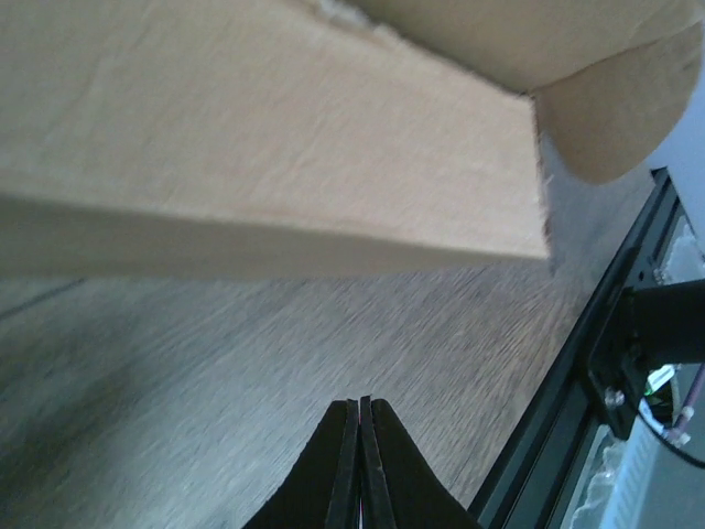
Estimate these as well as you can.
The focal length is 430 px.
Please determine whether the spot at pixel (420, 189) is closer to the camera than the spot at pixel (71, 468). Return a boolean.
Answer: True
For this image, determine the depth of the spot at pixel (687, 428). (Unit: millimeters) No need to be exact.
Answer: 400
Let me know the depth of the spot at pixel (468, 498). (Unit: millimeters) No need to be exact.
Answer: 216
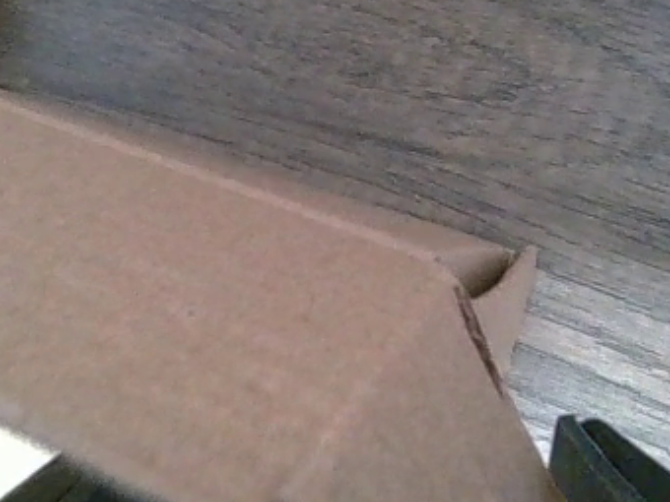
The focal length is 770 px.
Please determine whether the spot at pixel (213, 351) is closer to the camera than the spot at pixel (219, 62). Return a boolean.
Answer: True
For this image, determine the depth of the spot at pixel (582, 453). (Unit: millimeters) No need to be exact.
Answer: 86
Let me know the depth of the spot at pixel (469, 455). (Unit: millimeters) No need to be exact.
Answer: 80
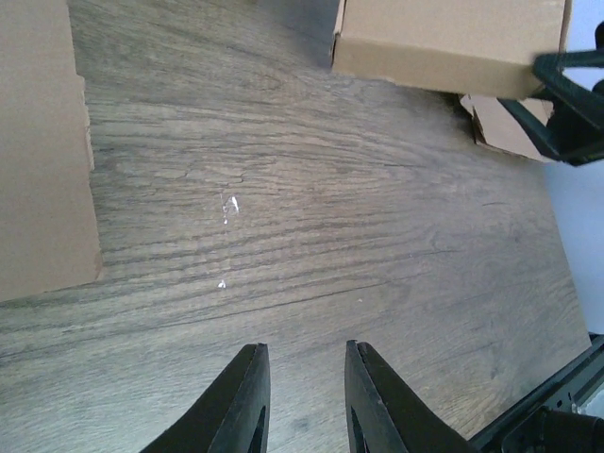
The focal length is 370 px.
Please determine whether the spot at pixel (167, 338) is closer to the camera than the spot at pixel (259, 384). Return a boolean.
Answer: False
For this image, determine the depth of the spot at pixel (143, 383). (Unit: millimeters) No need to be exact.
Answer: 222
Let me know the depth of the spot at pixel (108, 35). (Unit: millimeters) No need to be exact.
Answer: 259
